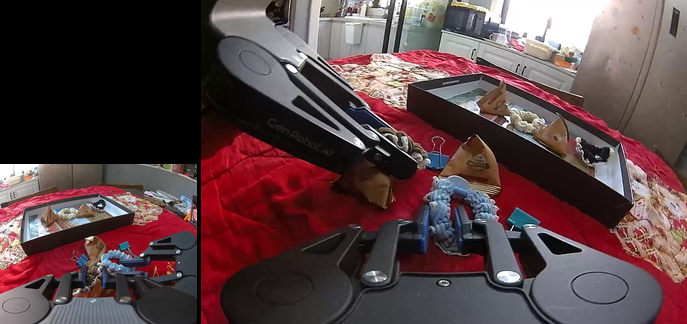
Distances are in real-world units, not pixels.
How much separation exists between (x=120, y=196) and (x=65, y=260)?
1.589ft

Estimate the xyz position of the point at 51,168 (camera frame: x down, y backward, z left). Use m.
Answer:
(-0.931, -1.043, 0.573)

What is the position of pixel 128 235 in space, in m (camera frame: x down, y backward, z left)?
(-0.023, -0.292, -0.080)

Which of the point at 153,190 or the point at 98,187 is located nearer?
the point at 98,187

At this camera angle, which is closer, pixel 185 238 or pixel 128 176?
pixel 185 238

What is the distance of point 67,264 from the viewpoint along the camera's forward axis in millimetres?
208

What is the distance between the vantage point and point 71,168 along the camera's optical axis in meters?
1.163

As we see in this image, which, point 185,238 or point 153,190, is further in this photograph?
point 153,190

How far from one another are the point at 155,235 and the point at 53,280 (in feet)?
1.001

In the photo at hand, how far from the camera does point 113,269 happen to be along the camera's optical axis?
18.9 centimetres

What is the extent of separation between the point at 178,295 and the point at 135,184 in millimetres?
1336

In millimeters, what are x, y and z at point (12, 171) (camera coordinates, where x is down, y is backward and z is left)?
(-1294, -1182, 1524)

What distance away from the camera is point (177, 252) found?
0.139 metres

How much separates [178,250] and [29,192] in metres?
1.872

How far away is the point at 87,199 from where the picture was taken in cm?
43.5

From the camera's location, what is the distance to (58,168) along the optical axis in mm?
1088

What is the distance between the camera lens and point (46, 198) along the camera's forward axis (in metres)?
0.496

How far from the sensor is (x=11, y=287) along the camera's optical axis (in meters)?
0.149

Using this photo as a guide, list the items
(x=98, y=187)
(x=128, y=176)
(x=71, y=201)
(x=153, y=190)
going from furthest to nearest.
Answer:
(x=128, y=176) > (x=153, y=190) > (x=98, y=187) > (x=71, y=201)

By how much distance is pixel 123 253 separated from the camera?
222mm

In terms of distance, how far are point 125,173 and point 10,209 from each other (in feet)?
4.282

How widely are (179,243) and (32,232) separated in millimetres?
340

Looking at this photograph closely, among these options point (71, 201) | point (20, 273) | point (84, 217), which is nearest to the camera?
point (20, 273)
